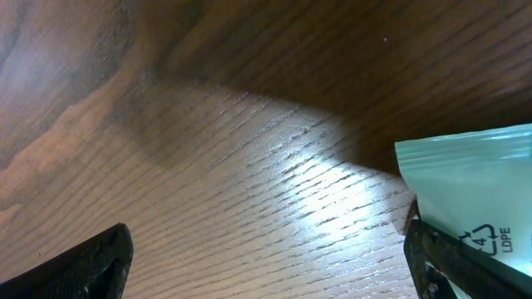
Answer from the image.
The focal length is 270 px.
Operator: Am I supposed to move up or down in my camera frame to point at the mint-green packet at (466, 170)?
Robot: Shift up.
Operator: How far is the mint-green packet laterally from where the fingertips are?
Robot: Looks like 6.0 centimetres to the right.
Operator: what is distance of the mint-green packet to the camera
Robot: Estimated at 7.8 centimetres.
